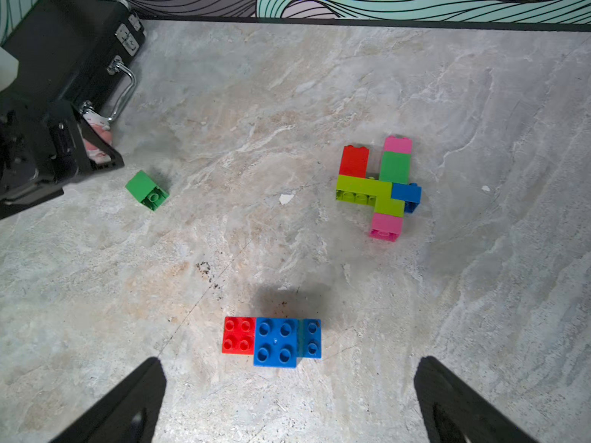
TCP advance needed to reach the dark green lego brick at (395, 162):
259 mm
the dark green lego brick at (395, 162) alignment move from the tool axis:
136 mm to the right / 10 mm up
